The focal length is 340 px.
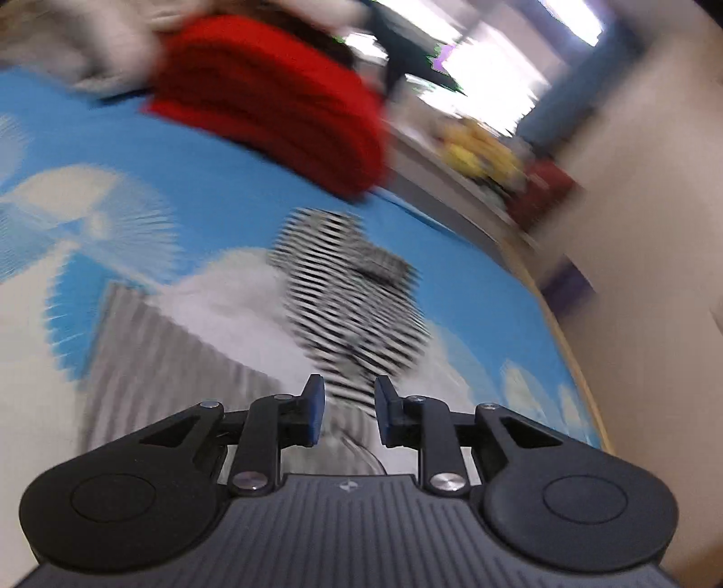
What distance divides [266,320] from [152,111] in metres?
0.53

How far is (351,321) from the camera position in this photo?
0.49m

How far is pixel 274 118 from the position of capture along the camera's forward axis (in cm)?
59.2

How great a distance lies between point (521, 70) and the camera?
1555 mm

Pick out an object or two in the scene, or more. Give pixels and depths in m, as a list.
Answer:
- striped hood [353, 308]: 0.514 m

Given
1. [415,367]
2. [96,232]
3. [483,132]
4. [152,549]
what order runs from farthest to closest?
[483,132] → [415,367] → [96,232] → [152,549]

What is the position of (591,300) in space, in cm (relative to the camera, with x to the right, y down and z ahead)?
(108.8, -0.8, 128.0)

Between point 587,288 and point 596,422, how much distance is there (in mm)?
668

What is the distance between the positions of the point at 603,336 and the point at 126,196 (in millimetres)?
1634

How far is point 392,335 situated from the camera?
52.0 cm

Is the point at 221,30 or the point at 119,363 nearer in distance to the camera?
the point at 119,363

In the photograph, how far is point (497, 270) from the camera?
3.911 feet

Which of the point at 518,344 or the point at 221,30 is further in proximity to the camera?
the point at 518,344

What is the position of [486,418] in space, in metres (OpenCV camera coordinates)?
(0.037, 0.032, 0.085)

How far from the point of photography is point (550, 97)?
146.6 cm

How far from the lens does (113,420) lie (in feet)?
0.74

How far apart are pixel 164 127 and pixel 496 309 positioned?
95.1 cm

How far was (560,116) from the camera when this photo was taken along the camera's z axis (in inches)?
57.68
